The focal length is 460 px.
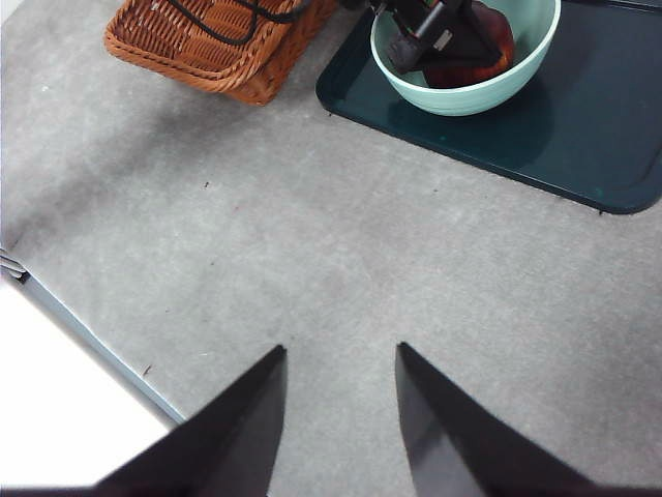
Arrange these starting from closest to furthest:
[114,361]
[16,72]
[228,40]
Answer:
1. [114,361]
2. [228,40]
3. [16,72]

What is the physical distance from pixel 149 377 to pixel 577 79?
372mm

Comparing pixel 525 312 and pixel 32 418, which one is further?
pixel 32 418

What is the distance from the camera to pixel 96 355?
376 millimetres

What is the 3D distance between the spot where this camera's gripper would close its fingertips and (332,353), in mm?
189

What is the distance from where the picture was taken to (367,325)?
30.7 cm

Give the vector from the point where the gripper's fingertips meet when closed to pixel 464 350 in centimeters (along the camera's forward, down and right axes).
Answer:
(15.9, 3.3, 7.5)

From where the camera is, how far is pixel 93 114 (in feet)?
1.63

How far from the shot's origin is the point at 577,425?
0.25 meters

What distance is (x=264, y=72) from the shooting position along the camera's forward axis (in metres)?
0.38

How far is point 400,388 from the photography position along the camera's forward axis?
0.360 ft

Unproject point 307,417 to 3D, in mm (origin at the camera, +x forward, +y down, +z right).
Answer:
(297, 109, -20)

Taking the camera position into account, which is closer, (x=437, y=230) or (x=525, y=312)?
(x=525, y=312)

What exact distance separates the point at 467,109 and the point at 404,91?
0.04 m

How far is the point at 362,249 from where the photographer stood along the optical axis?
33.0cm

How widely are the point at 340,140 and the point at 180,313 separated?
18.5 centimetres

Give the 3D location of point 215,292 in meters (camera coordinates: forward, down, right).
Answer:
(0.357, 0.035, -0.095)

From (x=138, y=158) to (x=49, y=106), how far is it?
0.584 feet

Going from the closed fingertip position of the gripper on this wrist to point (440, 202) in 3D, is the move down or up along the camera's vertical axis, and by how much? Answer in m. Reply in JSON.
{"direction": "up", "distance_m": 0.061}

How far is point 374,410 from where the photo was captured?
28.5cm

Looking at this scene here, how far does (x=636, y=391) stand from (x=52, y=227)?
48.5 cm

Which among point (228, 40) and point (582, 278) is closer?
point (582, 278)

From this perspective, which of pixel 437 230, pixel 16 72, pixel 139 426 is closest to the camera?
pixel 437 230

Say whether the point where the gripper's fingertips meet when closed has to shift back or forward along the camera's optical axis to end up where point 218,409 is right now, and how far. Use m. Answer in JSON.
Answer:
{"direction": "back", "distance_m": 0.035}

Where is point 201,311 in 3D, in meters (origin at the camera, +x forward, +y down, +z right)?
(0.356, 0.049, -0.105)

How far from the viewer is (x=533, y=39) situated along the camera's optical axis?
318 millimetres

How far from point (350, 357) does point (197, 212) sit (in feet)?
0.61
